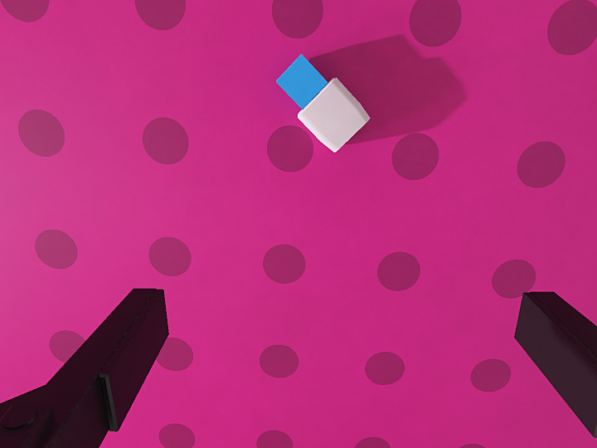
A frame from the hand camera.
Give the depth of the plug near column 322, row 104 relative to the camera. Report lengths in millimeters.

145 millimetres.

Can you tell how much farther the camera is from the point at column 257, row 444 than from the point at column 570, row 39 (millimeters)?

61 millimetres.

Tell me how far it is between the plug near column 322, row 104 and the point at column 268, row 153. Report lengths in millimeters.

32 millimetres.

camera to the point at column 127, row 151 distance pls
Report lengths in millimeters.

167 millimetres.

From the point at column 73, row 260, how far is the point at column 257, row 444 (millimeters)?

125 millimetres.

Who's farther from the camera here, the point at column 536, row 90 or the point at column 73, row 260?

The point at column 73, row 260.

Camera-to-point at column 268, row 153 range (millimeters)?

166 millimetres.

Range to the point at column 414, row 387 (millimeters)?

198 millimetres.

